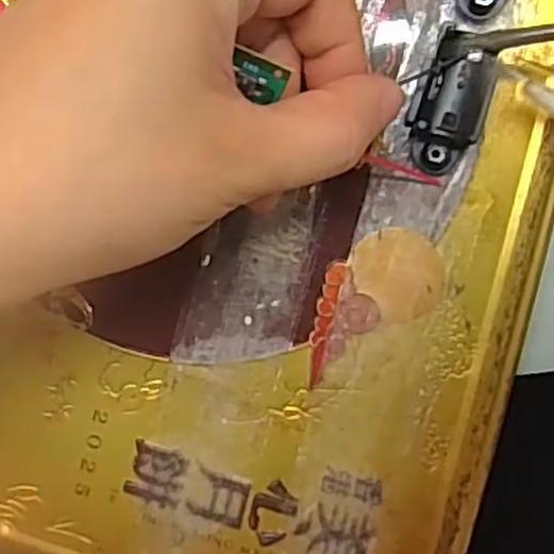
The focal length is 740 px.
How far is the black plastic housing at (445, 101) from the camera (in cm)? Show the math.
Opposite edges: (474, 34), (420, 170)
Real size ≈ 3.6 cm
Size in pixels = √((474 − 420)² + (170 − 34)²) = 146 px
Depth = focal length × real size / size in pixels = 740 × 3.6 / 146 = 18.2 cm
